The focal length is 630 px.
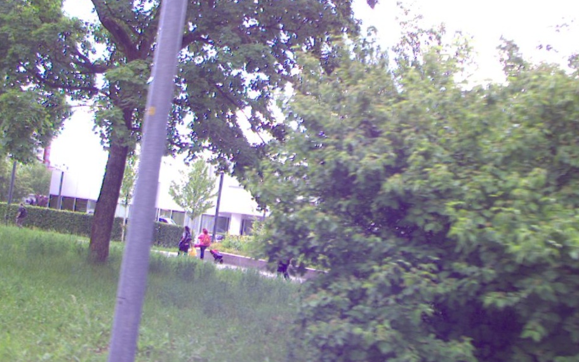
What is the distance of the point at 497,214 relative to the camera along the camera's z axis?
5.19 m

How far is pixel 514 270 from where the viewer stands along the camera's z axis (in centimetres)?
445

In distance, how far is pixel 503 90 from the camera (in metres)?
4.92

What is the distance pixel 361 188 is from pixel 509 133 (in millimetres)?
1530

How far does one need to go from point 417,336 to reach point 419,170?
4.95ft

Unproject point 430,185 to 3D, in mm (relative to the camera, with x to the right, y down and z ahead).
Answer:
(1281, 42, 5701)

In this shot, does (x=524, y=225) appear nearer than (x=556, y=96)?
Yes

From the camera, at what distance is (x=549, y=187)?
16.9ft

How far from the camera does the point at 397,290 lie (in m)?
5.56

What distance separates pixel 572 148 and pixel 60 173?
70845 mm

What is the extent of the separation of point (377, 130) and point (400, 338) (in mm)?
2217

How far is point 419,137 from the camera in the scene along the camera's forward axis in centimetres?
550

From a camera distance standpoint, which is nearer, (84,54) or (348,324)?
(348,324)

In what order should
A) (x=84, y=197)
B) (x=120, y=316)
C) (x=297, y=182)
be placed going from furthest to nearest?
(x=84, y=197) → (x=120, y=316) → (x=297, y=182)

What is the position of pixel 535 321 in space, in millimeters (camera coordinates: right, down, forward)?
(1744, 954, 4379)

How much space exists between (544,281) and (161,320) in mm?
5279

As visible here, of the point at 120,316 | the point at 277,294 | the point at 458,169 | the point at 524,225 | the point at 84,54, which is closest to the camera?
the point at 524,225

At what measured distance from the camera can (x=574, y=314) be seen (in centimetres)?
461

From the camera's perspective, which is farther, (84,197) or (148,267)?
(84,197)

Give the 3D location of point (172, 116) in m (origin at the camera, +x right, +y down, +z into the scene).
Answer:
(-0.69, -0.36, 3.74)

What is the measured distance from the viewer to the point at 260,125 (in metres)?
17.0

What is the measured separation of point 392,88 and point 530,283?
3.02m

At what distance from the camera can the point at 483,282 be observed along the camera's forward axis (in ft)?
16.1
